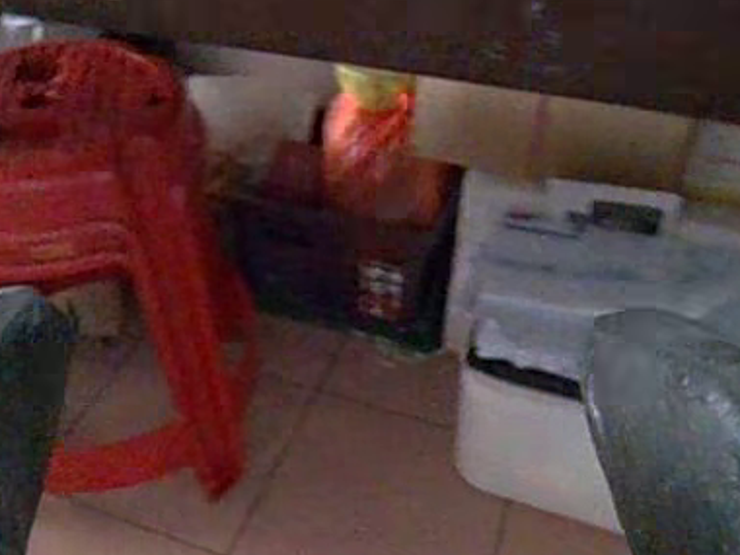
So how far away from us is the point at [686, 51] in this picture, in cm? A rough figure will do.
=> 37
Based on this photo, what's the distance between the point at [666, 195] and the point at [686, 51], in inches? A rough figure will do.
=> 21
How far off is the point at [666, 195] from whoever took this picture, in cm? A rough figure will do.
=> 87
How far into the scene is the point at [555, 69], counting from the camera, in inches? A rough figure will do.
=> 15
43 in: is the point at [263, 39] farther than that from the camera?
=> No.
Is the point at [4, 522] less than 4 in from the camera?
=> Yes.
